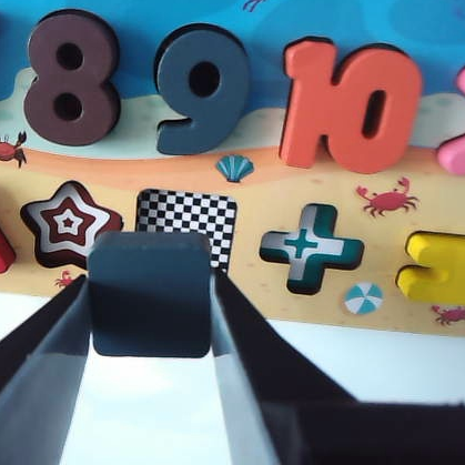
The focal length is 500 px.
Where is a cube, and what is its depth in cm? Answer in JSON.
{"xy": [149, 292], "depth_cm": 11.6}
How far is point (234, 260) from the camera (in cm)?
17.8
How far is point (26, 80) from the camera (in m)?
0.159
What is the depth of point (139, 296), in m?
0.116
